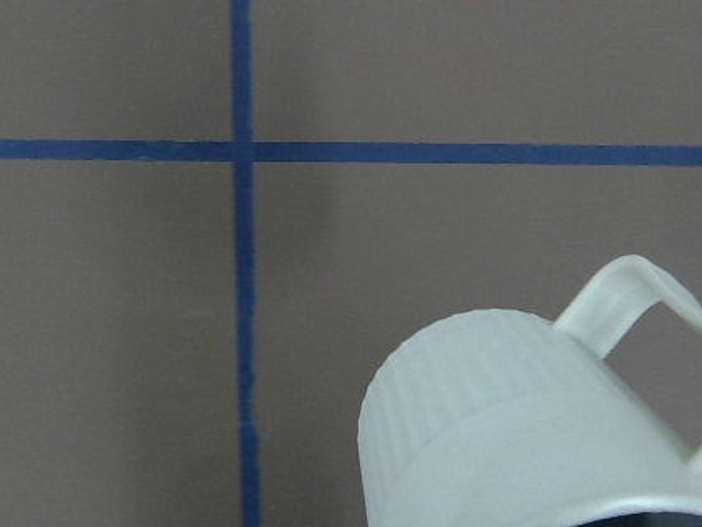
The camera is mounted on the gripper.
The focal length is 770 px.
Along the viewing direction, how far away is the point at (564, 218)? roughly 15.0 in
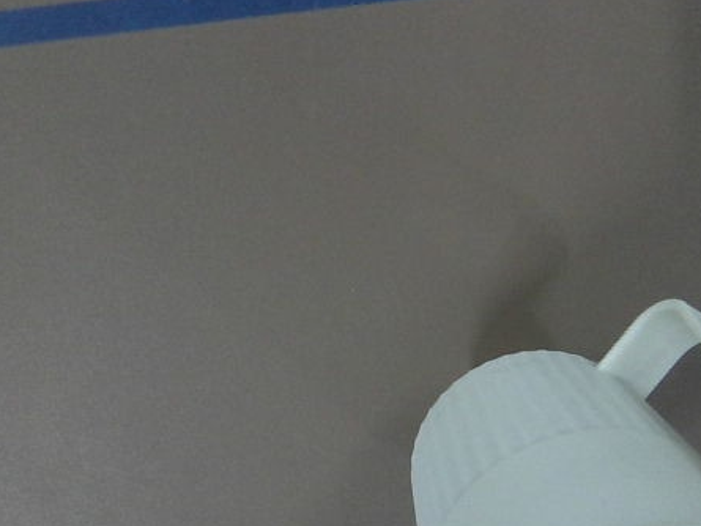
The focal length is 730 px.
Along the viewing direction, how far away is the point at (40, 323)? roughly 9.8 in
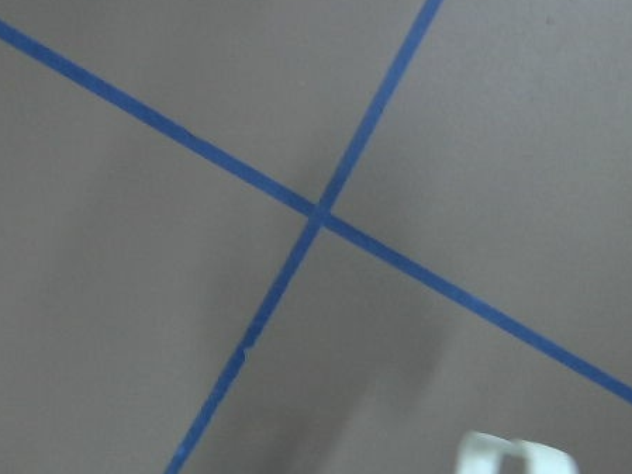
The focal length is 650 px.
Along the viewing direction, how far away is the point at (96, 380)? roughly 16.7 in
